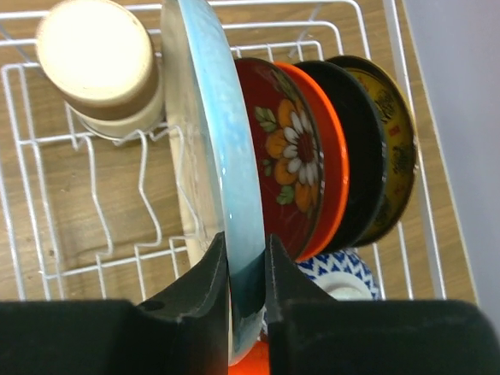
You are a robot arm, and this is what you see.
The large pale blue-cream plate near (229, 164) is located 5.0 centimeters from the end effector's fingertips.
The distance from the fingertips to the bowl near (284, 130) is 7.9 centimeters.
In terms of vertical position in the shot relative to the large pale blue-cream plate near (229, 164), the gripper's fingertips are further down.
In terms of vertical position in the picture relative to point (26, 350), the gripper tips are further up.
